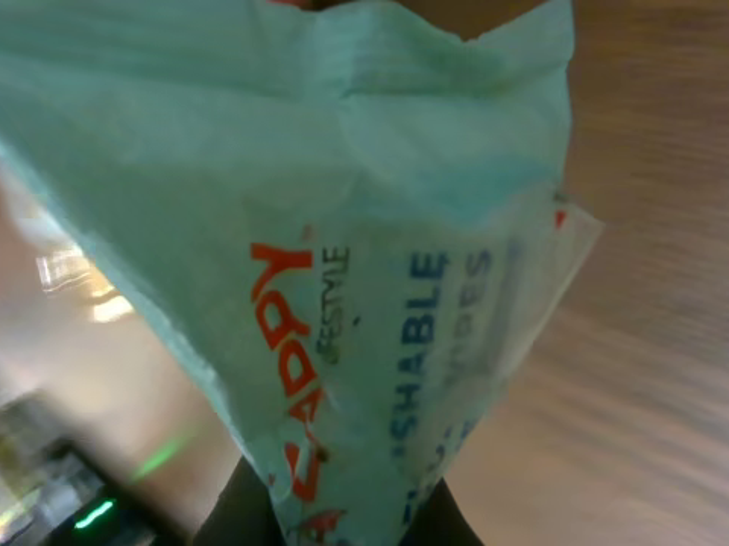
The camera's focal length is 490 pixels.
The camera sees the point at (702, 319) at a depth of 11 centimetres.
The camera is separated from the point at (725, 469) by 12 centimetres.
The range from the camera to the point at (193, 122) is 9 centimetres.
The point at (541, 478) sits 15 centimetres from the camera.
